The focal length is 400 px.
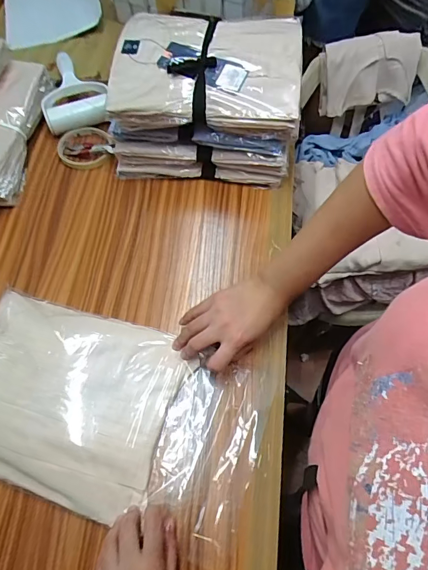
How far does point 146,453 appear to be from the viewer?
438 millimetres

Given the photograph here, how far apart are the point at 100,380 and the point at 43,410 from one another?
6.7cm

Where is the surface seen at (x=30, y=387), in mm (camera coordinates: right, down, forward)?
(-206, 115, 447)

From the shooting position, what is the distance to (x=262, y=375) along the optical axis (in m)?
0.488

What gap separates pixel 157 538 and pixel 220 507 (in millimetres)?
80

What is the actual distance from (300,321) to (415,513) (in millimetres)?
848

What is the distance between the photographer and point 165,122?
535 millimetres

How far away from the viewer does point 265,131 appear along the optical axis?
532mm

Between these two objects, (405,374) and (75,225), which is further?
(75,225)

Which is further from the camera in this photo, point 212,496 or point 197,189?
point 197,189

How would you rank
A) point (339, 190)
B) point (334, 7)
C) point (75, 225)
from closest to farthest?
1. point (339, 190)
2. point (75, 225)
3. point (334, 7)

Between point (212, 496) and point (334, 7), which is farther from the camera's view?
point (334, 7)

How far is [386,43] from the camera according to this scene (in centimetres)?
87.2

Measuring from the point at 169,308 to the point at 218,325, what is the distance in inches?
4.24

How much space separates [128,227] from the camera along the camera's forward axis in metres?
0.588

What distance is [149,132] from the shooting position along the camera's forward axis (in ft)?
1.873

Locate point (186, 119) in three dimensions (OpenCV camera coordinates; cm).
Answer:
(-3.7, -22.0, 52.8)

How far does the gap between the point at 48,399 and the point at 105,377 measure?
6.4cm

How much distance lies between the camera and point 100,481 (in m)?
0.425

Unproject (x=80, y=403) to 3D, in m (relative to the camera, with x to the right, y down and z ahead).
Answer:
(-0.150, 0.133, 0.446)

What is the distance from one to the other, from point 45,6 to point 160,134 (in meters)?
0.598

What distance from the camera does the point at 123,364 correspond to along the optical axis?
18.80 inches

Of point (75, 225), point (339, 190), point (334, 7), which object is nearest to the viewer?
point (339, 190)
